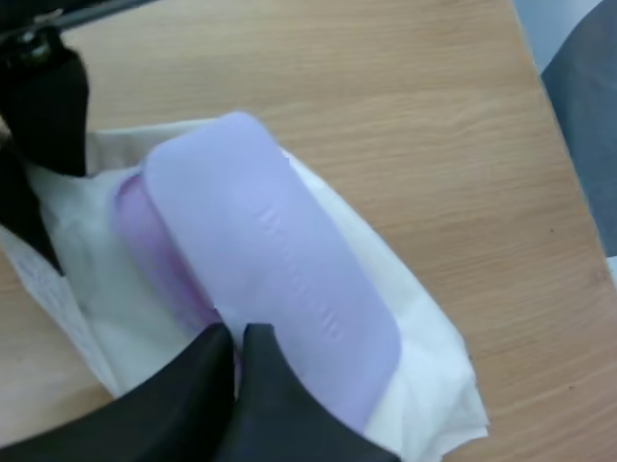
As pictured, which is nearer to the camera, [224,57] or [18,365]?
[18,365]

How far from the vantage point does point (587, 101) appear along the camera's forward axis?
305 millimetres

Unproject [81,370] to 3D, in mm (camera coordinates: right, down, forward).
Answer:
(-99, 61, 194)

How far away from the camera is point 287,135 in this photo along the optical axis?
0.252 meters

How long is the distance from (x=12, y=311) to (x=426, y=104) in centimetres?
25.2

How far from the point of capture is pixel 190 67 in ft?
0.798

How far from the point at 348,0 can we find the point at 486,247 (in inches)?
7.00

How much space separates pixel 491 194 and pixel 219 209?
8.36 inches

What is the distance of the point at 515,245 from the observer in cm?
28.1

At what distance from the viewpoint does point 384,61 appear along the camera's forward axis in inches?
11.20

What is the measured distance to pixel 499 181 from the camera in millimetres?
289

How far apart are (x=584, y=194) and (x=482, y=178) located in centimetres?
8.1

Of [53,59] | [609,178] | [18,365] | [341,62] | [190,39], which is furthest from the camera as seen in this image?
[609,178]

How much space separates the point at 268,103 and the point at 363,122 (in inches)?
2.27

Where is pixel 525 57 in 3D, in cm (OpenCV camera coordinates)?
(15.4, -12.3, 32.2)

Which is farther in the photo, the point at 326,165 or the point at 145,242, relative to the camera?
the point at 326,165

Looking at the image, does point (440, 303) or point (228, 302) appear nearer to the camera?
point (228, 302)

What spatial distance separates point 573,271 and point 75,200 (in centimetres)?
28.5

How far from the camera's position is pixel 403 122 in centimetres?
27.8

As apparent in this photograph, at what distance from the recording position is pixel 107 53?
231mm

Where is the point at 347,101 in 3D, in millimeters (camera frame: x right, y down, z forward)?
(23, -77, 269)

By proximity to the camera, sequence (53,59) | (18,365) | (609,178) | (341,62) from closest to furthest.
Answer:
(53,59), (18,365), (341,62), (609,178)

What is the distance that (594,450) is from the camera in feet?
0.864
